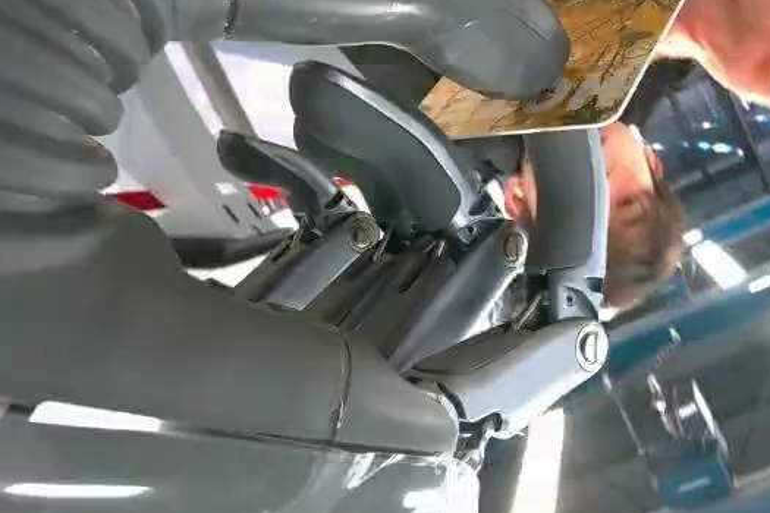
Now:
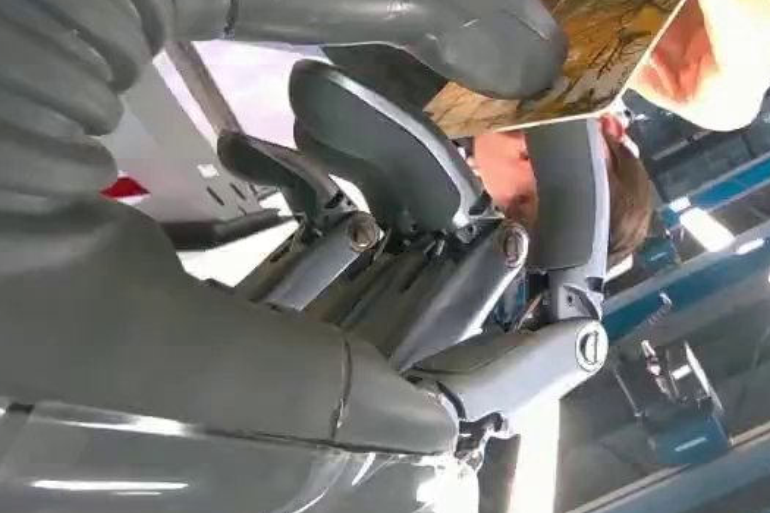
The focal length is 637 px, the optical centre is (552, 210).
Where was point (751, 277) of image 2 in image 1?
[761, 315]
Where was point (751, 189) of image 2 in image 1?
[765, 225]
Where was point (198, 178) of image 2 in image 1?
[216, 194]
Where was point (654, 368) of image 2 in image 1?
[660, 405]
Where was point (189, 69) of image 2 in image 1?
[214, 85]
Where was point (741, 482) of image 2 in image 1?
out of view
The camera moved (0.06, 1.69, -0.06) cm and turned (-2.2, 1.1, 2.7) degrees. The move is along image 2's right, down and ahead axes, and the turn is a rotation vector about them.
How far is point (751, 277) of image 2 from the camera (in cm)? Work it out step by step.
In image 1: (761, 315)
Lens distortion: small
Without the rotation = (761, 315) rotated by (2.2, -1.1, -2.7) degrees = (751, 280)
Disparity in y = 280 − 277 = 3 px, too small to triangulate
Estimated depth ≈ 433.4 cm
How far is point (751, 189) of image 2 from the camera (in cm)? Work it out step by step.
In image 1: (765, 225)
Lens distortion: small
Without the rotation = (765, 225) rotated by (2.2, -1.1, -2.7) degrees = (751, 191)
Disparity in y = 191 − 189 = 2 px, too small to triangulate
Estimated depth ≈ 497.9 cm
